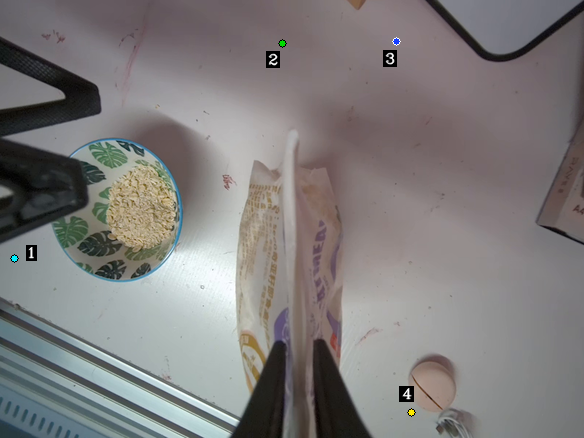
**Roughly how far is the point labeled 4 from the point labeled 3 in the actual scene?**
About 39.5 centimetres.

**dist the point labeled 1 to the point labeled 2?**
About 38.0 centimetres.

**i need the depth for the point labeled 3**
About 25.8 centimetres.

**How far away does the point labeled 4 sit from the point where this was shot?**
About 29.5 centimetres.

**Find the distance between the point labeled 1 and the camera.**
About 29.0 centimetres.

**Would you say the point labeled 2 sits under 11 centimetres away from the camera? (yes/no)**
No.

